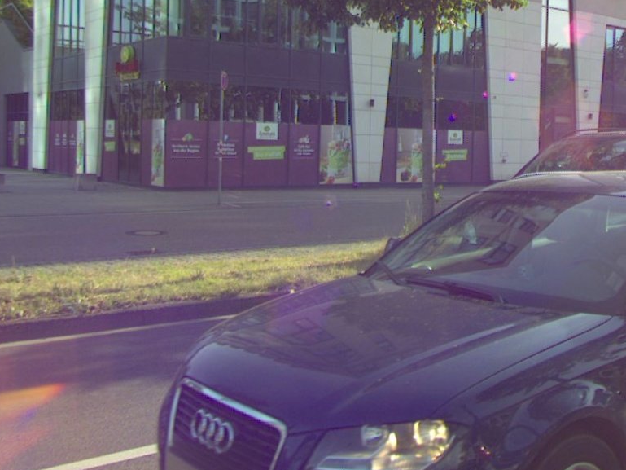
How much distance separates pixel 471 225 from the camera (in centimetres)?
435

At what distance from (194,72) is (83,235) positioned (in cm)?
1001

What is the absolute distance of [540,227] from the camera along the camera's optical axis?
4.59 meters

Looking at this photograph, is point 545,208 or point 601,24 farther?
point 601,24

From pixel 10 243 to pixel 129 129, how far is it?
40.0 ft

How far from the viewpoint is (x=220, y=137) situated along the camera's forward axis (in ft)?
65.8

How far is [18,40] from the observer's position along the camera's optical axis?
113ft

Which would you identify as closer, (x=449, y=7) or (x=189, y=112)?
(x=449, y=7)

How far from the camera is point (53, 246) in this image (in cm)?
1328

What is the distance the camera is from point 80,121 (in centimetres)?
2877

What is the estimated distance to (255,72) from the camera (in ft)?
80.3

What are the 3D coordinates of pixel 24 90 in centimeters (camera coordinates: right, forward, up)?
(-1193, 3426, 579)

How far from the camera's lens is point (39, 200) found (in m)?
19.8

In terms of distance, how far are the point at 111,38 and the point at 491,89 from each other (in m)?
13.9

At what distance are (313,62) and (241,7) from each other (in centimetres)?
294

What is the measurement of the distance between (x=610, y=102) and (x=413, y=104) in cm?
1163

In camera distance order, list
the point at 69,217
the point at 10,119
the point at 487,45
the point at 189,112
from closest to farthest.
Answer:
the point at 69,217
the point at 189,112
the point at 487,45
the point at 10,119

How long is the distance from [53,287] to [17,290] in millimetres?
303

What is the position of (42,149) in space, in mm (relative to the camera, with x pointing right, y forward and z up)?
(-10324, 31916, 3211)

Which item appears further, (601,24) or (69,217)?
(601,24)

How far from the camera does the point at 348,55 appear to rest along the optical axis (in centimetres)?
2635

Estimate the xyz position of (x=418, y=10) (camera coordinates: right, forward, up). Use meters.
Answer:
(1.48, 11.02, 3.03)

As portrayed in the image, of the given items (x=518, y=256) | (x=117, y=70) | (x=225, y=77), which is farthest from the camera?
(x=117, y=70)
